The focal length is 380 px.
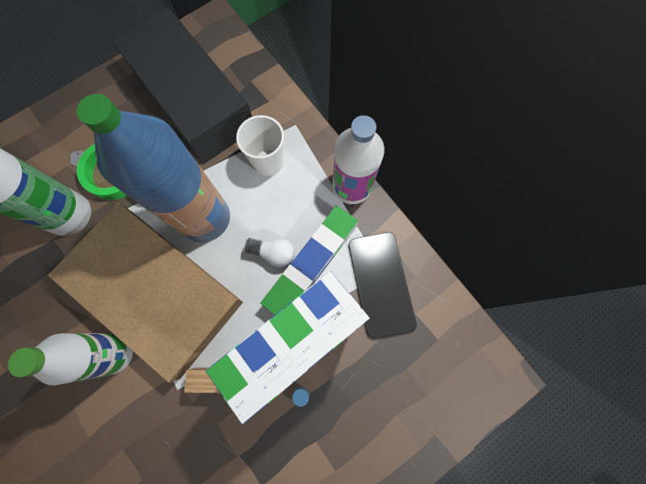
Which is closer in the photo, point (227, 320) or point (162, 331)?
point (162, 331)

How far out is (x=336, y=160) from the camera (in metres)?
0.522

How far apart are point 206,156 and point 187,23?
292 millimetres

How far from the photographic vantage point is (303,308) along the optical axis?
38.8 centimetres

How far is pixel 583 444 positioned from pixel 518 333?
40.7cm

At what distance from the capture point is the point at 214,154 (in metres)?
0.648

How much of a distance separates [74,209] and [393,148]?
0.871 metres

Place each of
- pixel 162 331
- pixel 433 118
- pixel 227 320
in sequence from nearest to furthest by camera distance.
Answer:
pixel 162 331 < pixel 227 320 < pixel 433 118

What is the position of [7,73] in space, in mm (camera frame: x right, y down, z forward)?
(-1360, -726, 1627)

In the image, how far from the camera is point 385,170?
132.2cm

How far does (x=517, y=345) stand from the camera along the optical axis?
1.360 meters

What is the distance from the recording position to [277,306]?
556mm

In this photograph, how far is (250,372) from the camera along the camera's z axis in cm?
37.3

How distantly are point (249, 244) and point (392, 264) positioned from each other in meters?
0.227

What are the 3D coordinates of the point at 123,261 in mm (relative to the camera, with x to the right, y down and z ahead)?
(-298, 30, 564)

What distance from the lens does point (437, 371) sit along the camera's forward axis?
22.52 inches

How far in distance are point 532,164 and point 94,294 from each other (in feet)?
2.576

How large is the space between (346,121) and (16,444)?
1206 millimetres

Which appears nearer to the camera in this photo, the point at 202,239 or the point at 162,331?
the point at 162,331

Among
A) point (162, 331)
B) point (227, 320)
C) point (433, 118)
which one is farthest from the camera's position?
point (433, 118)

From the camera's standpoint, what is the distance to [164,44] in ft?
2.028

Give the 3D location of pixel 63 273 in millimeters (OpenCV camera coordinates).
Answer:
(-385, 47, 560)

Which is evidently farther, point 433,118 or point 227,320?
point 433,118
